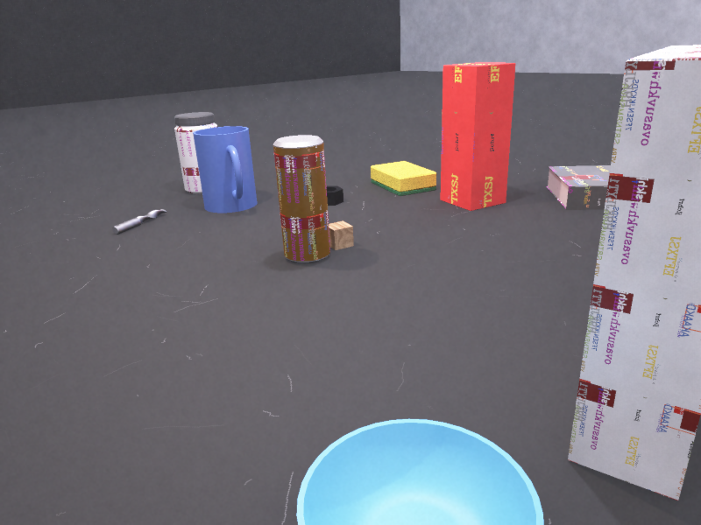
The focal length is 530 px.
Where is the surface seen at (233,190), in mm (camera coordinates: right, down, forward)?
(-171, -106, 774)

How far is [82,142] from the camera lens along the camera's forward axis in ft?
4.833

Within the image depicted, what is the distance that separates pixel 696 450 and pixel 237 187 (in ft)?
1.982

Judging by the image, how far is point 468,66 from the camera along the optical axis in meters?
0.679

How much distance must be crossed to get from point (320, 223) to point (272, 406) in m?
0.257

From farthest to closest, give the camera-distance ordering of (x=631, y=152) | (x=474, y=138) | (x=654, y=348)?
(x=474, y=138)
(x=654, y=348)
(x=631, y=152)

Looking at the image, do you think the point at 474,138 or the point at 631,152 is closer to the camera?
the point at 631,152

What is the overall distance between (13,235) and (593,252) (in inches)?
29.37

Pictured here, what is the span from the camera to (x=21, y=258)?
64.6 centimetres

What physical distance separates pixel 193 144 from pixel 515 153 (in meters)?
0.631

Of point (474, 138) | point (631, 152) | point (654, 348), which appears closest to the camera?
point (631, 152)

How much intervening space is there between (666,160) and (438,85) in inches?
102.24

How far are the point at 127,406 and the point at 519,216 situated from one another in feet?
1.755

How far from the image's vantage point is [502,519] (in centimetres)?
25.3

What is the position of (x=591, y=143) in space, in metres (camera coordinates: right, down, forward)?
(0.520, -0.258, 1.141)

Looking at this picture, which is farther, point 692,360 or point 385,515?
point 385,515

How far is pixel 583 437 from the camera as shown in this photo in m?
0.292

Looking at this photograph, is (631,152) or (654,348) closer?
(631,152)

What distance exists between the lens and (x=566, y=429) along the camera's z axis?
1.072ft

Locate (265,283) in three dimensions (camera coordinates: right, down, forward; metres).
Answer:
(-0.087, 0.021, 0.547)

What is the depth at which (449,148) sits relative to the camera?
74.9cm

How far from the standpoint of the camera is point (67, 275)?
1.938ft

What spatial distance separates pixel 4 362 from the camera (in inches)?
16.82
